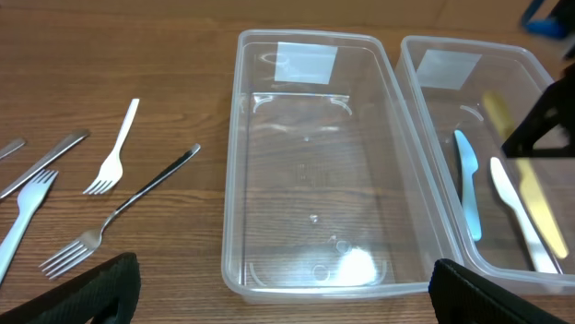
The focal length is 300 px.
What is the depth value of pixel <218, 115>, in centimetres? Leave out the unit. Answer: 42.1
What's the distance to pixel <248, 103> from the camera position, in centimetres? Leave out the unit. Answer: 43.4
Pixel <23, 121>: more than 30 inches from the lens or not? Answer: no
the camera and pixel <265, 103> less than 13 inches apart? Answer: no
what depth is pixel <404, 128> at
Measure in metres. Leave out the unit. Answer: 0.314
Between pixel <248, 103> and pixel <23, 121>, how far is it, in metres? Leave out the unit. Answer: 0.294
